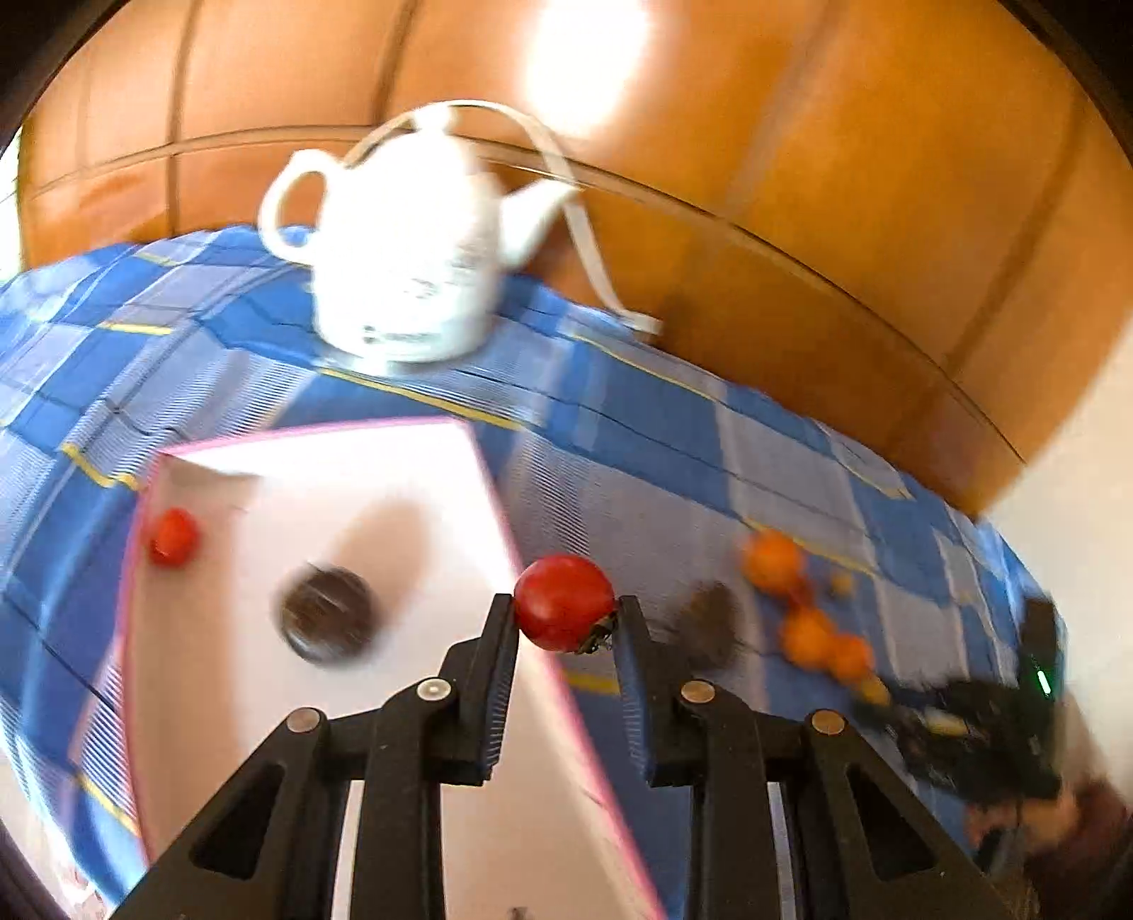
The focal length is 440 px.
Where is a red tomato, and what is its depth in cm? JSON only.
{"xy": [564, 595], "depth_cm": 11.0}
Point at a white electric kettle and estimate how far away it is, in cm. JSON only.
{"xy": [415, 238], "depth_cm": 23.0}
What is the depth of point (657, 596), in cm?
24.3
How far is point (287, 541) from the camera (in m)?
0.190
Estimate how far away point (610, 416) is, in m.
0.335
